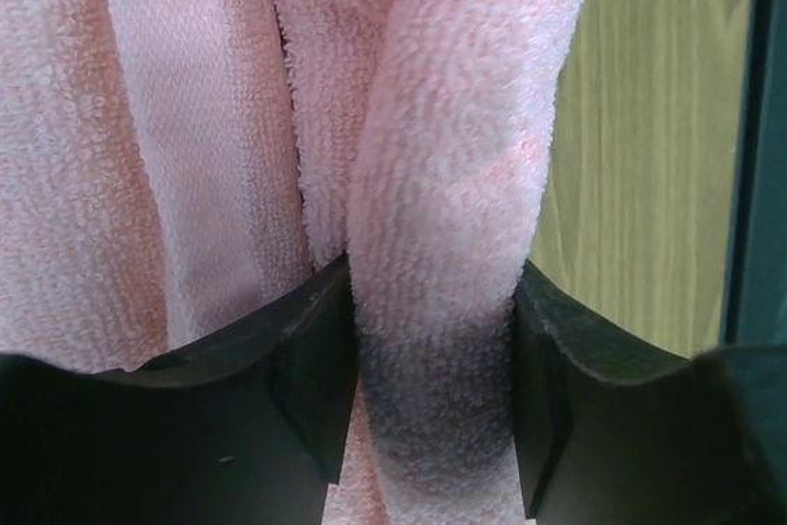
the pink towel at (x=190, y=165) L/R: left
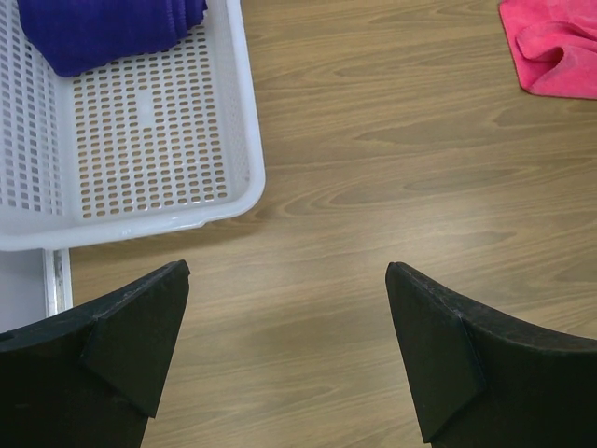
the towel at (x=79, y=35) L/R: left
